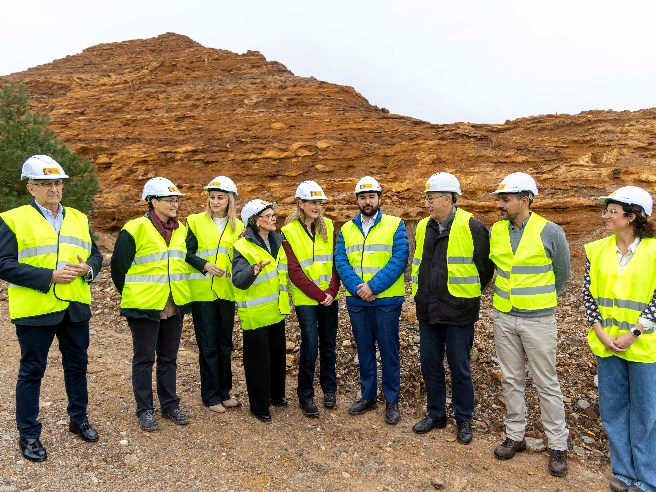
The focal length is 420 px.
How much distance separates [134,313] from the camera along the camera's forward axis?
389cm

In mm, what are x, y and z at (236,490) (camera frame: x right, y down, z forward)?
(-686, 1850, 3225)

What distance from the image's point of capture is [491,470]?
11.6 feet

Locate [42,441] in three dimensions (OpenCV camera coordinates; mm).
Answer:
(-2462, 1686, 3732)

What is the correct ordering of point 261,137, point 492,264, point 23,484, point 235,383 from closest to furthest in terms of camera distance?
point 23,484, point 492,264, point 235,383, point 261,137

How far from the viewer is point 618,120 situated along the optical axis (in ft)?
40.1

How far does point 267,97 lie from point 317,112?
2.50 m

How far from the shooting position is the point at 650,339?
9.78 feet

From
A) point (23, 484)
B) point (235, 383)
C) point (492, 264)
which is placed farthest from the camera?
point (235, 383)

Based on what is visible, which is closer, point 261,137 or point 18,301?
point 18,301

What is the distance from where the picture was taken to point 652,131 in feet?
37.8

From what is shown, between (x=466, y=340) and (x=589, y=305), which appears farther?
(x=466, y=340)

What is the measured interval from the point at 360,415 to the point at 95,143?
16258 mm

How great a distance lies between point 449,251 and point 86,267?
126 inches

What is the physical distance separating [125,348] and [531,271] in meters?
6.08

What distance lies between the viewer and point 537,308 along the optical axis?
11.4 ft

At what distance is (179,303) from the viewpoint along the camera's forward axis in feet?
13.5

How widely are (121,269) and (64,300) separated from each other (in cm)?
55

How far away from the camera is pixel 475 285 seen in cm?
387

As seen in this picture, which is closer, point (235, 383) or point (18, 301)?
point (18, 301)

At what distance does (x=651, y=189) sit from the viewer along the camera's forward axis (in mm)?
10224

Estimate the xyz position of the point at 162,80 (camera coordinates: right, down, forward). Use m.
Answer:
(-7.75, -7.78, 20.13)

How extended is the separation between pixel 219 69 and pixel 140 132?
17.0 ft
